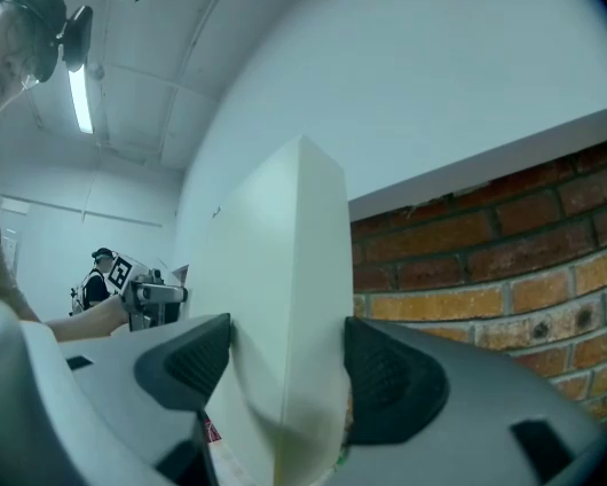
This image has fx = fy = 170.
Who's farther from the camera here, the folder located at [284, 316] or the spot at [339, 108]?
My answer is the spot at [339, 108].

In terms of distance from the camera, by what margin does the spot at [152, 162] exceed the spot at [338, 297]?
Around 1970 mm, I think.

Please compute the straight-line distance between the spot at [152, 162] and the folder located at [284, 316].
About 3452 mm apart.

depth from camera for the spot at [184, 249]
The spot at [184, 249] sits about 1214 mm away.

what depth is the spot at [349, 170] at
It's about 236 mm away.

